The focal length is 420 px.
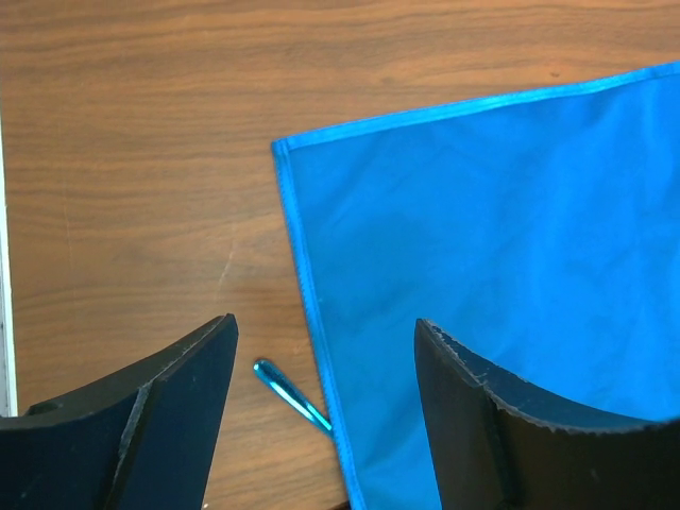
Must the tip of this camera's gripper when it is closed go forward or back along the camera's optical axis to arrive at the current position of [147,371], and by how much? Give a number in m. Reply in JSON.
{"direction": "back", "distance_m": 0.056}

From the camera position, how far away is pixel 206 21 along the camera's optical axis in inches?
9.82

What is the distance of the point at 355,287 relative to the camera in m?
0.26

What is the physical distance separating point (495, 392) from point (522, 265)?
0.21 m

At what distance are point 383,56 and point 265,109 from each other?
0.08 m

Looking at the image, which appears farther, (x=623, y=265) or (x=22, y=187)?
(x=623, y=265)

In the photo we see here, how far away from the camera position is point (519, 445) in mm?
62

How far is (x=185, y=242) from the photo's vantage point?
247mm

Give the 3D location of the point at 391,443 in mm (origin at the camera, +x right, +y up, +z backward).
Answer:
(28, -117, -260)

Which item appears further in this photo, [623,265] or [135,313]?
[623,265]

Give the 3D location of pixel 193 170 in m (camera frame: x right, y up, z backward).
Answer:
(-0.092, 0.053, -0.248)

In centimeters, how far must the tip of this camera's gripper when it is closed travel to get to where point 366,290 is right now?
11.4

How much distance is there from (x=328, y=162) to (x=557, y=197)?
15.5 cm

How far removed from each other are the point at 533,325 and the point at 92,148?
0.971 feet

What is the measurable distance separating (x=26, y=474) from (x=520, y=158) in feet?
0.94

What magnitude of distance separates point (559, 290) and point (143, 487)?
26.9cm

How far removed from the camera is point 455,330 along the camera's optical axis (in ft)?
0.88

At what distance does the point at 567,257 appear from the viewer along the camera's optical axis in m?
0.28

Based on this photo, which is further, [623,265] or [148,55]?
[623,265]

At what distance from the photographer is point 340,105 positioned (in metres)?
0.26

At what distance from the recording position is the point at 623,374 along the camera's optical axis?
0.28 metres

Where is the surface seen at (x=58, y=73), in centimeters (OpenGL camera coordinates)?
(-16.8, 10.7, -23.8)

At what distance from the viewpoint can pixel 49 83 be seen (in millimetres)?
238

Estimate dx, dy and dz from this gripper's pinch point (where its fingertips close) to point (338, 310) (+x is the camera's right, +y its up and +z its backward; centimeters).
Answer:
(0.3, -0.8, -10.9)

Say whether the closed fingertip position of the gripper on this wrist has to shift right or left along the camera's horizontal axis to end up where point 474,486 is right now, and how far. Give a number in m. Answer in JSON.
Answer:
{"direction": "right", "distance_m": 0.034}
